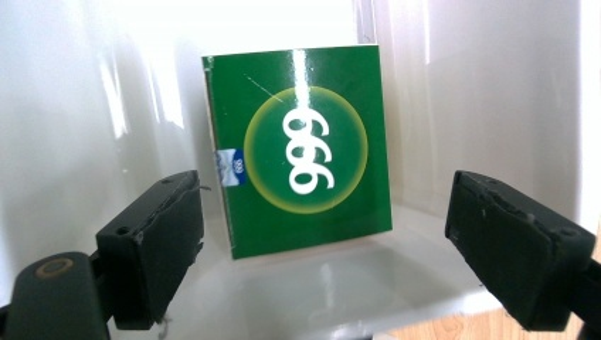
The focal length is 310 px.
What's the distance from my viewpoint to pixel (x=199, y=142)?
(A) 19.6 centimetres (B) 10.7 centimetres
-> (A)
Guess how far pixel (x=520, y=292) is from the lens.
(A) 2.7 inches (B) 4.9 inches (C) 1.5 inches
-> (A)
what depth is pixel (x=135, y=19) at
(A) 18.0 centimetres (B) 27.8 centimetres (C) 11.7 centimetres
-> (A)
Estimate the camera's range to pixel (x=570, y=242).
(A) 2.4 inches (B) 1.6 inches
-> (A)
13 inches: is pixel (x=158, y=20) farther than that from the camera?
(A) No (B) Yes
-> (A)
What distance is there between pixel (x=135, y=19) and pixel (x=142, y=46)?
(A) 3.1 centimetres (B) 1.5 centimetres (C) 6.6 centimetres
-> (B)
